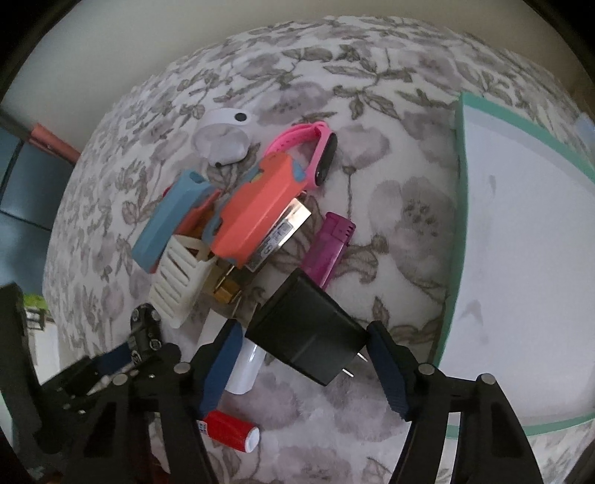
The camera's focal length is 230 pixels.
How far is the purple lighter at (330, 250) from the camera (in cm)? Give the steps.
Real size ≈ 1.9 cm
Edges: (313, 242), (340, 256)
Apparent size = √((340 − 313)² + (256 − 242)²) = 30 px
Distance = focal length × real size ÷ apparent size = 230 × 1.9 ÷ 30 = 14.6 cm
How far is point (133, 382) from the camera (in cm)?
6.1
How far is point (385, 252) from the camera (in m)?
0.137
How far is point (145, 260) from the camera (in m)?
0.115
